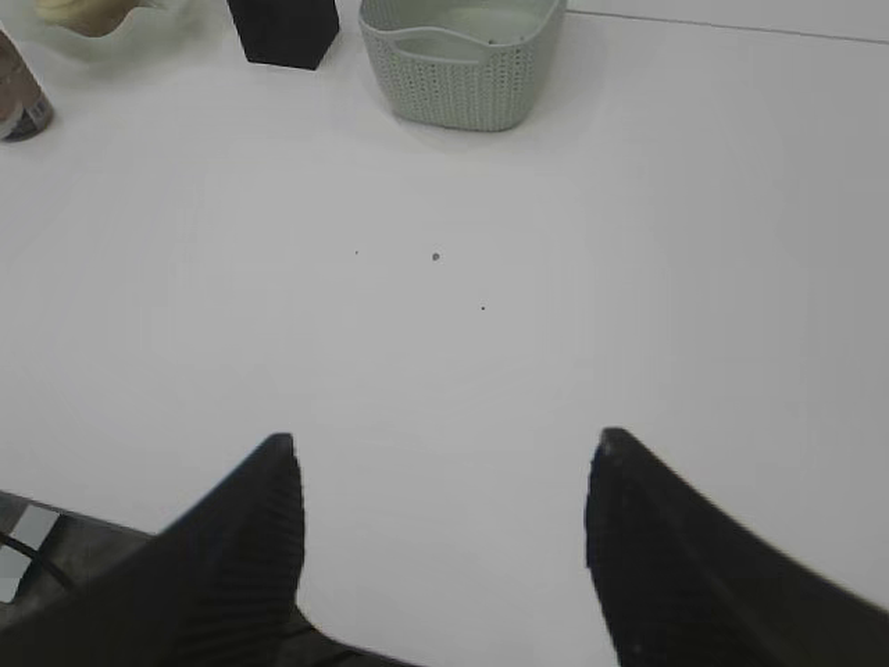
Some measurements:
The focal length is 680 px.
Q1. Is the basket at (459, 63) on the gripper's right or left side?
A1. right

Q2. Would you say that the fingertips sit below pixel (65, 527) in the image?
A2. no

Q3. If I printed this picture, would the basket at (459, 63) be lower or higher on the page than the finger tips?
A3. higher

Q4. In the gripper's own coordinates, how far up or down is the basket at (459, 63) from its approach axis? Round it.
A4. 0.03 meters up

